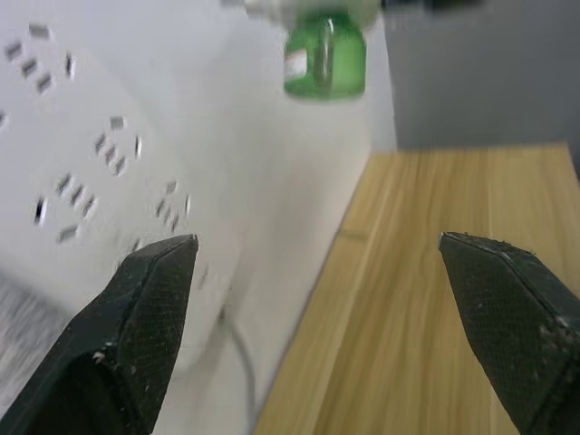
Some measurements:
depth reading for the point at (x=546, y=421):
6 centimeters.
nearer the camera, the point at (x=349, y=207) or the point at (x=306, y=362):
The point at (x=306, y=362).
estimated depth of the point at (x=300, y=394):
38 centimeters.
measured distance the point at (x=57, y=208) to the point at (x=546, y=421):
16 centimeters.
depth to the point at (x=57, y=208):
14 centimeters.
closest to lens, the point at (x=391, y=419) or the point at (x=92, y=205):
The point at (x=92, y=205).
